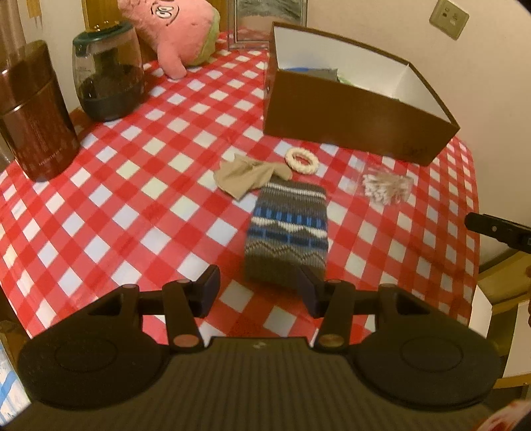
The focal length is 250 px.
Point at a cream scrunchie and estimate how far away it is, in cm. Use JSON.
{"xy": [294, 163], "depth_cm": 33.8}
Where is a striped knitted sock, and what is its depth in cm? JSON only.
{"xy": [286, 234], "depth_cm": 27.7}
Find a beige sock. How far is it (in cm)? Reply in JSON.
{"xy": [246, 174], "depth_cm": 30.9}
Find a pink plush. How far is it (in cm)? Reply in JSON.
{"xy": [181, 30], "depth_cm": 35.5}
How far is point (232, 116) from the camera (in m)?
0.39
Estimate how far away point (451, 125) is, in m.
0.31
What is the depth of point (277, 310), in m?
0.25
